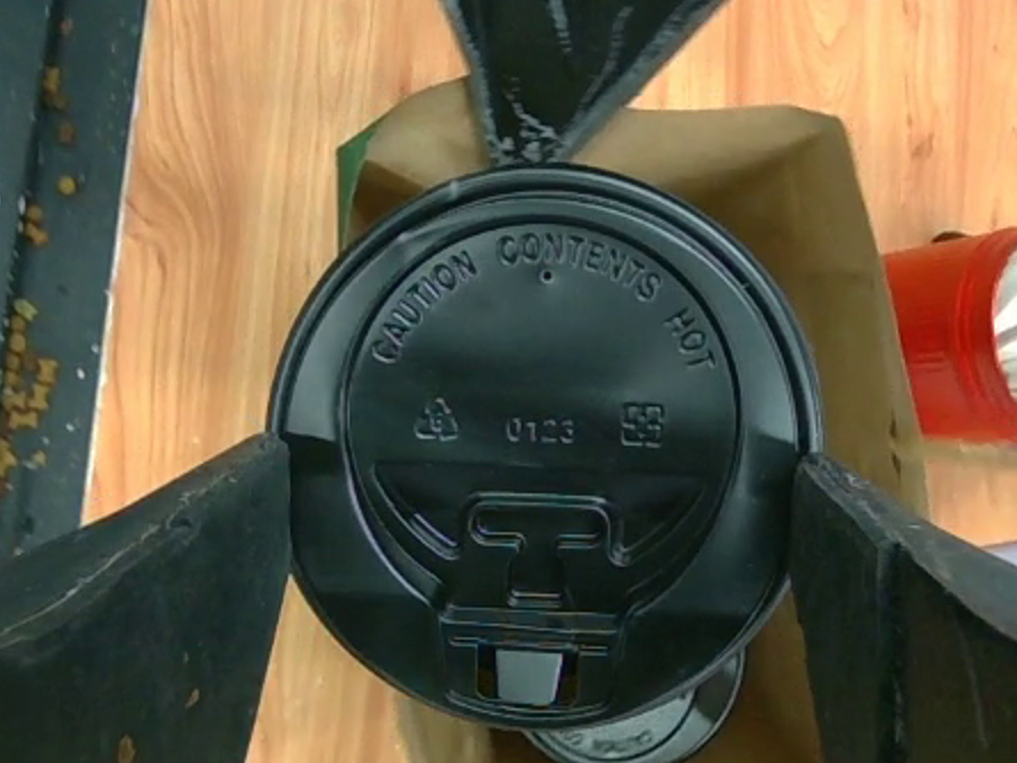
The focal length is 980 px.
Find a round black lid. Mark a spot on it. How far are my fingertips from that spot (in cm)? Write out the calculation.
Where the fingertips would meet: at (538, 465), depth ~ 14.9 cm
Round black lid: at (549, 419), depth ~ 14.3 cm
Ahead = object depth - fingertip depth = 14.3 - 14.9 = -0.6 cm
Right of the fingertips ~ 0.2 cm
Down from the fingertips ~ -0.7 cm
Straight-line distance = sqrt(ahead**2 + right**2 + down**2) = sqrt((-0.6)**2 + 0.2**2 + (-0.7)**2) = 0.9 cm
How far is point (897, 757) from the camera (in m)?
0.10
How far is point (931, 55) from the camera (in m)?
0.65
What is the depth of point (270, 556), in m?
0.14
